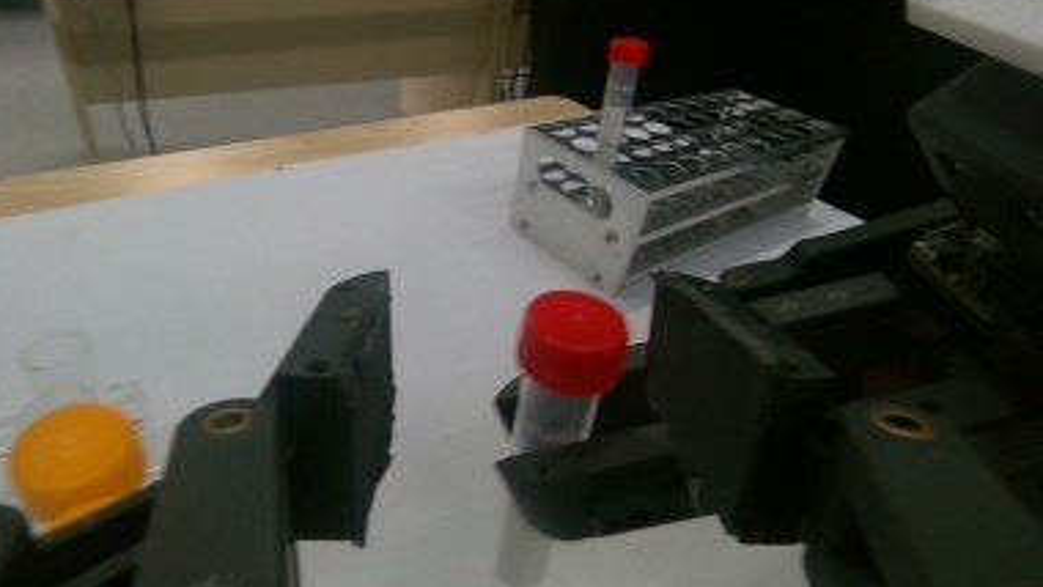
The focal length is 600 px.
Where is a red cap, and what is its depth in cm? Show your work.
Location: (572, 346)
Edge pixels: (521, 333), (624, 353)
Size in the image = sqrt((624 - 521)^2 + (353 - 333)^2) = 105 px
Physical size: about 2.0 cm
Distance = focal length * physical size / size in the image = 600 * 2.0 / 105 = 11.4 cm
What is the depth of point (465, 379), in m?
0.302
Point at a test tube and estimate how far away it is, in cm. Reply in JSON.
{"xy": [629, 53], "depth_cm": 34.3}
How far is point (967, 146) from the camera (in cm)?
11.7
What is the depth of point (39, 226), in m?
0.367
